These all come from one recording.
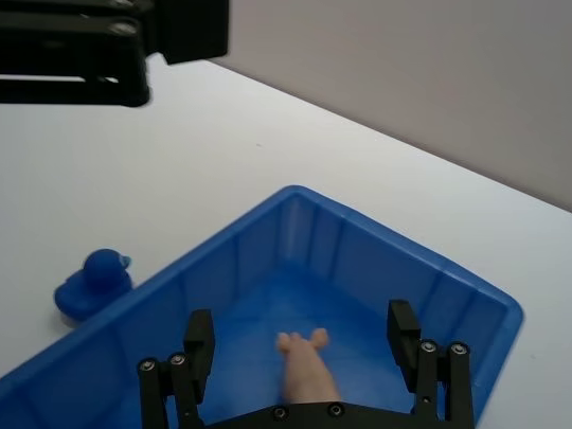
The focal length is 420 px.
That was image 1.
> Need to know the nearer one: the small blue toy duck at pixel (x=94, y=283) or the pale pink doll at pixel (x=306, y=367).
The pale pink doll.
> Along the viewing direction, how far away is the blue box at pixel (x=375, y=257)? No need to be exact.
~12 inches.
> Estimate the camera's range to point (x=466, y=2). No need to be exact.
~17 inches.
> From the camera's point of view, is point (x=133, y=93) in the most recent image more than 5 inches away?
Nope.
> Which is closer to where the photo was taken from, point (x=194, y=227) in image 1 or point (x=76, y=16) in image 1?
Point (x=76, y=16) in image 1.
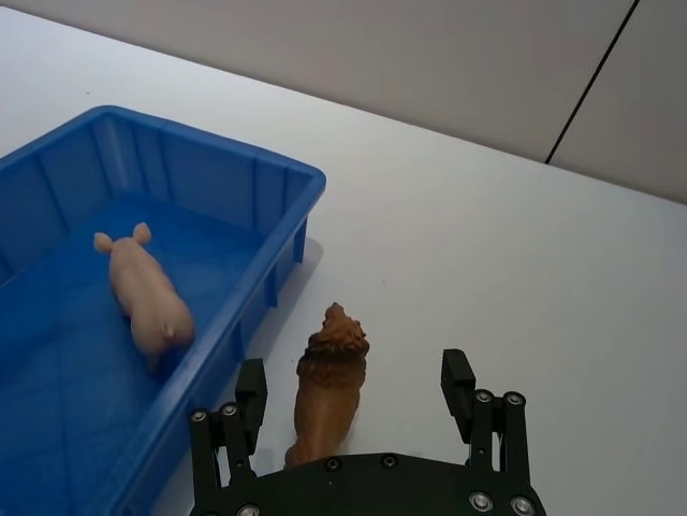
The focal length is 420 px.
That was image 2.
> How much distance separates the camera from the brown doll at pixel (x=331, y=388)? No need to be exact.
~8 inches.
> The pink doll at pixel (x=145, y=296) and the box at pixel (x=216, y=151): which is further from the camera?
The box.
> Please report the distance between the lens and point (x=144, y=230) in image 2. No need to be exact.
~10 inches.
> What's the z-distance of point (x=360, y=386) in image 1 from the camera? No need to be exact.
~11 inches.
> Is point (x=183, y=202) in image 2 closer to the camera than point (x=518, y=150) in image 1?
Yep.
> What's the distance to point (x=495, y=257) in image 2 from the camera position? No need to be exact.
~14 inches.
